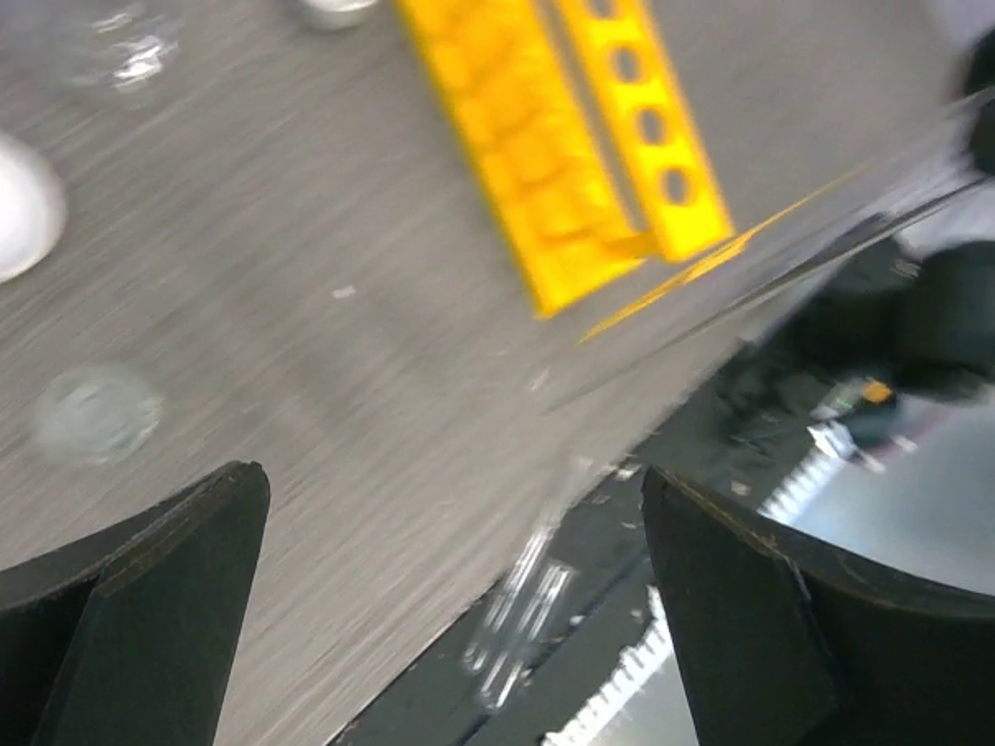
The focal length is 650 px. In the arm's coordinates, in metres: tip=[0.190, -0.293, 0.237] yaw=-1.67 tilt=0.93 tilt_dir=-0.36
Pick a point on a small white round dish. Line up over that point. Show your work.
Small white round dish: pixel (0, 193)
Going straight down, the gripper lands at: (329, 435)
Offset right in the picture ≈ -0.152 m
Offset up in the picture ≈ 0.115 m
Picture right, in the arm's axes = (cos(yaw), sin(yaw)) = (cos(-1.67), sin(-1.67)) = (-0.099, -0.995)
Picture up, in the arm's axes = (-sin(yaw), cos(yaw)) = (0.995, -0.099)
Move = offset right * picture right + offset up * picture up = -0.152 * (-0.099, -0.995) + 0.115 * (0.995, -0.099) = (0.129, 0.140) m
Target = tip + move = (0.190, -0.293) + (0.129, 0.140) = (0.319, -0.153) m
Length of the move = sqrt(0.129^2 + 0.140^2) = 0.190 m
Lined up to begin with (within 0.02 m)? 0.190 >= 0.02, so no
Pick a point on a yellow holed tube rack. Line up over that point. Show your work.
Yellow holed tube rack: pixel (488, 50)
Going straight down, the gripper lands at: (329, 435)
Offset right in the picture ≈ 0.086 m
Offset up in the picture ≈ 0.220 m
Picture right, in the arm's axes = (cos(yaw), sin(yaw)) = (cos(-1.67), sin(-1.67)) = (-0.099, -0.995)
Picture up, in the arm's axes = (-sin(yaw), cos(yaw)) = (0.995, -0.099)
Move = offset right * picture right + offset up * picture up = 0.086 * (-0.099, -0.995) + 0.220 * (0.995, -0.099) = (0.210, -0.107) m
Target = tip + move = (0.190, -0.293) + (0.210, -0.107) = (0.400, -0.400) m
Length of the move = sqrt(0.210^2 + (-0.107)^2) = 0.236 m
Lined up to begin with (within 0.02 m)? 0.236 >= 0.02, so no
